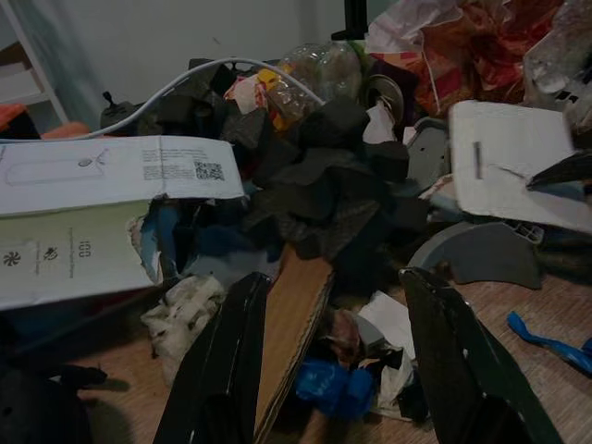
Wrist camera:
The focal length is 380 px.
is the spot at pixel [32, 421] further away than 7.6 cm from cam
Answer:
yes
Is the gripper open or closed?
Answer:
The gripper is open, with a wide gap between its fingers.
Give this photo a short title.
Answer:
Gripper over mixed scraps
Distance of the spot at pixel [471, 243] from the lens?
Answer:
around 22.8 cm
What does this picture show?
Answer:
A gripper's two dark fingers reach toward a messy pile of cardboard, crumpled paper, plastic and dark scraps on a wood-look surface.
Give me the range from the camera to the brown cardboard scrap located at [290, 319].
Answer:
around 20.3 cm
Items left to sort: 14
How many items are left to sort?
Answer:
There are 14 items left to sort.
